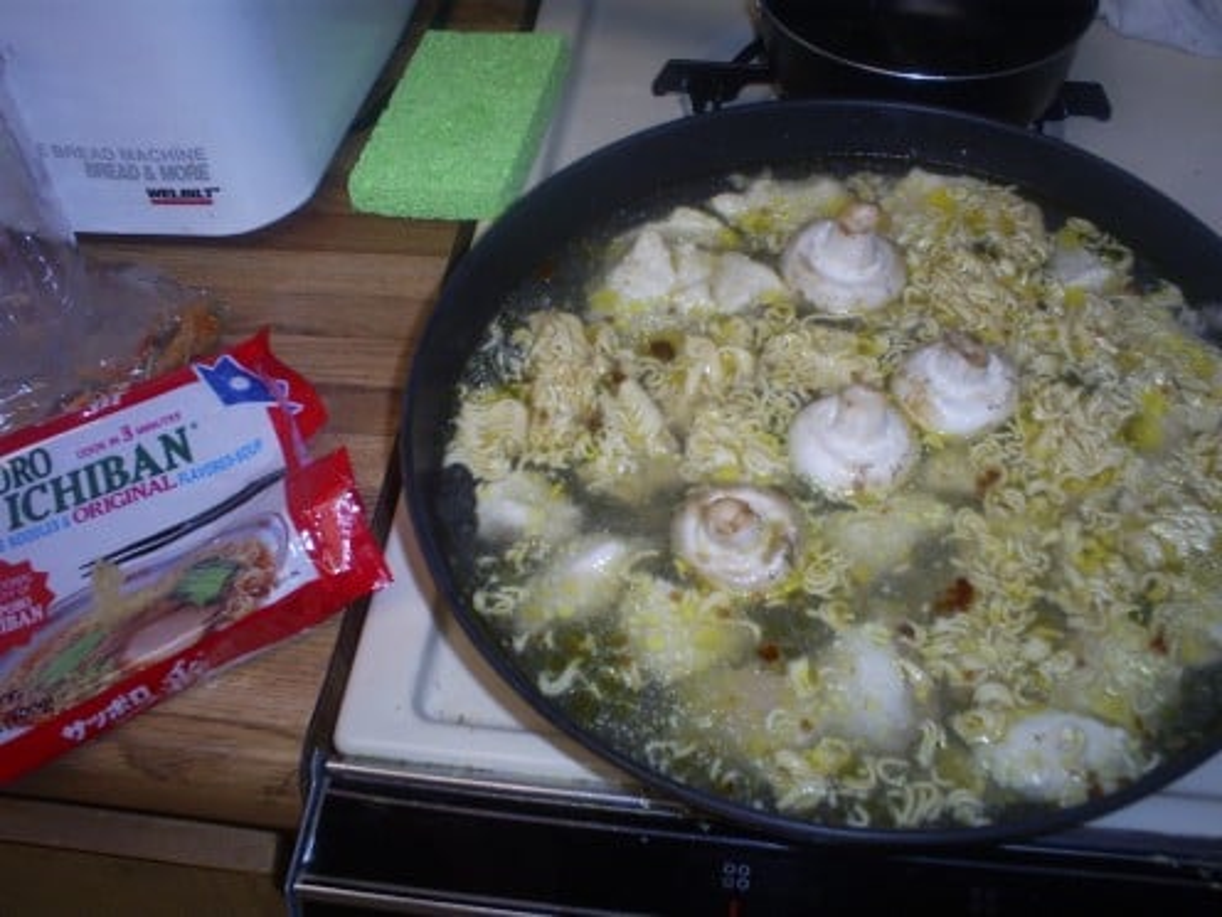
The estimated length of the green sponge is 11 cm.
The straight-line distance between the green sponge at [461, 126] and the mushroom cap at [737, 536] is 26 cm.
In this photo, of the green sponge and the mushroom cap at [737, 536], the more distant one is the green sponge.
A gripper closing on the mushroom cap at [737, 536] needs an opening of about 5 cm.
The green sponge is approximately 7 cm in width.
